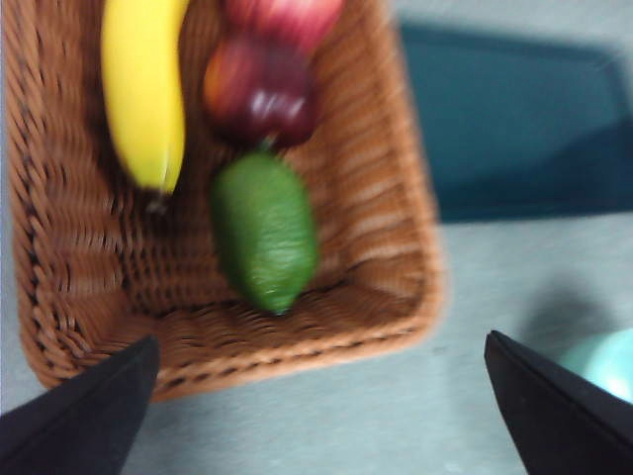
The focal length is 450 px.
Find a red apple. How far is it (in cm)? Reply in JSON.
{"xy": [300, 24], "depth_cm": 25.1}
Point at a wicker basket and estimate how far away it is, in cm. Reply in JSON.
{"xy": [111, 274], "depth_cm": 23.3}
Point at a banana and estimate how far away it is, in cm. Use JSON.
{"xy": [139, 29], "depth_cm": 23.4}
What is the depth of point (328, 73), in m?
0.29
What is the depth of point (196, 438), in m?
0.24
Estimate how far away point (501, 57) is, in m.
0.38
